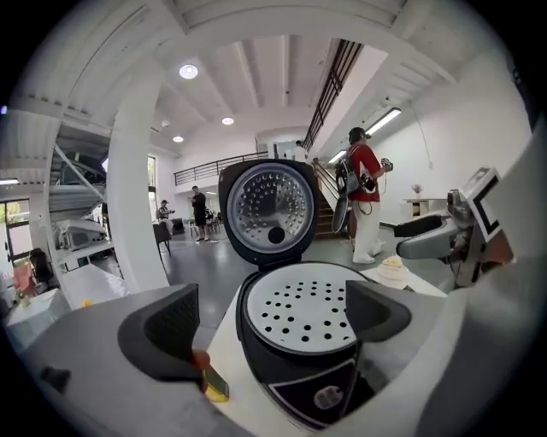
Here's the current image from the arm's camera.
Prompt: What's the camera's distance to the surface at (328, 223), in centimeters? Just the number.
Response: 277.0

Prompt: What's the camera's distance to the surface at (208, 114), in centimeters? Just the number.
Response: 440.2

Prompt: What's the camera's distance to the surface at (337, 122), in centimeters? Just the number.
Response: 208.7

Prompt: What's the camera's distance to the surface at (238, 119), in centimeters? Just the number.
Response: 503.3

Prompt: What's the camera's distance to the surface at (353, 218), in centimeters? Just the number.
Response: 227.9

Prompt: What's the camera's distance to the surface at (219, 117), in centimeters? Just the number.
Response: 481.6

